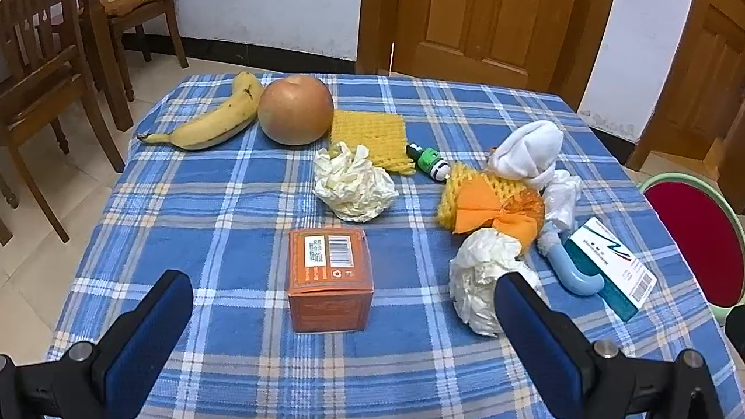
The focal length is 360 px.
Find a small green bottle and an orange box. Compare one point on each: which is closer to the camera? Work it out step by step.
Small green bottle: at (426, 159), depth ≈ 31.5 cm
Orange box: at (329, 262), depth ≈ 18.6 cm
Depths: 18.6 < 31.5
Closer: orange box
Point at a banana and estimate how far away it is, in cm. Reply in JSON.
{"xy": [228, 119], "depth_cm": 32.8}
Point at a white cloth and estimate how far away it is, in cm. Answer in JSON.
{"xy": [526, 156], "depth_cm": 25.6}
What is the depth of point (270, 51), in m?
1.665
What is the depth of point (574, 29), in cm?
116.6
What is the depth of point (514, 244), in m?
0.183
